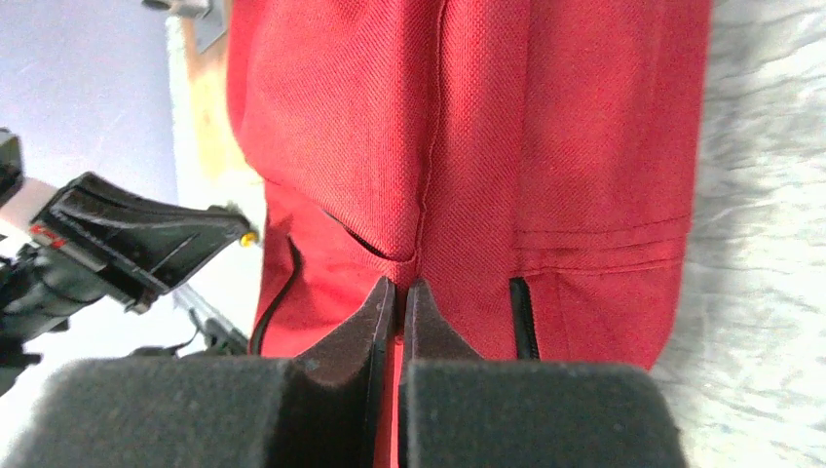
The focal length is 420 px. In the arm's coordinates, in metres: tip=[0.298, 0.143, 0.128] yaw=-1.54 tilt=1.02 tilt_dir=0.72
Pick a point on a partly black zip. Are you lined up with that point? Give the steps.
Partly black zip: at (520, 292)
Spot straight below the gripper: (566, 244)
Gap right in the image ~ 0.024 m, ignoring height (the point only appears left of the landing spot because of the viewpoint)
Gap up in the image ~ -0.005 m
Image right, in the arm's axes = (cos(yaw), sin(yaw)) = (cos(-1.54), sin(-1.54)) = (0.031, -1.000)
Image up, in the arm's axes = (-sin(yaw), cos(yaw)) = (1.000, 0.031)
Move = gap right * image right + gap up * image up = 0.024 * (0.031, -1.000) + (-0.005) * (1.000, 0.031) = (-0.004, -0.024) m
Goal = tip + move = (0.298, 0.143) + (-0.004, -0.024) = (0.294, 0.119) m
Distance to move = sqrt((-0.004)**2 + (-0.024)**2) = 0.024 m
Lined up (within 0.02 m)? 0.024 >= 0.02, so no
